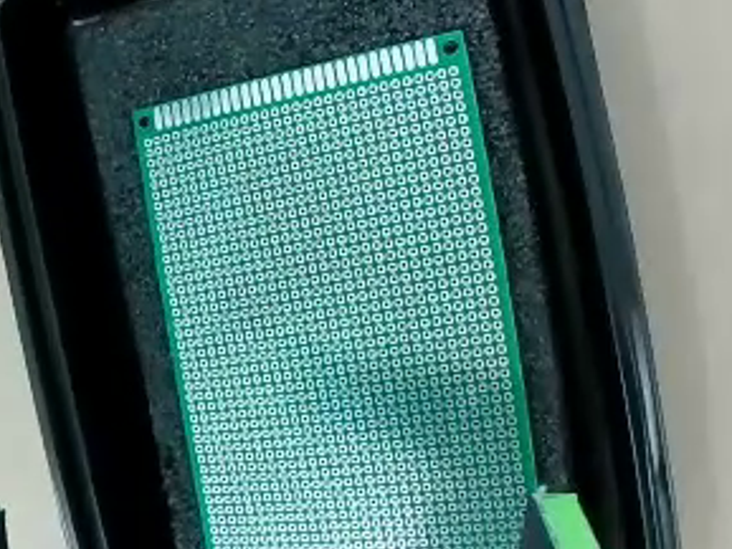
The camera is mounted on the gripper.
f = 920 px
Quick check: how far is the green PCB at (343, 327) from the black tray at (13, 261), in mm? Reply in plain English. The Euclidean distance from the green PCB at (343, 327) to the black tray at (13, 261) measures 76mm.
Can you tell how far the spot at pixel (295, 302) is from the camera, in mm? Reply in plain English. The distance from the camera to the spot at pixel (295, 302) comes out to 202mm.
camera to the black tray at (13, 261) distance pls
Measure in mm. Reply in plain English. Along the camera's viewing axis, the black tray at (13, 261) is 197mm out.
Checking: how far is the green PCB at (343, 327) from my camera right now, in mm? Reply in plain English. The camera is separated from the green PCB at (343, 327) by 199mm.
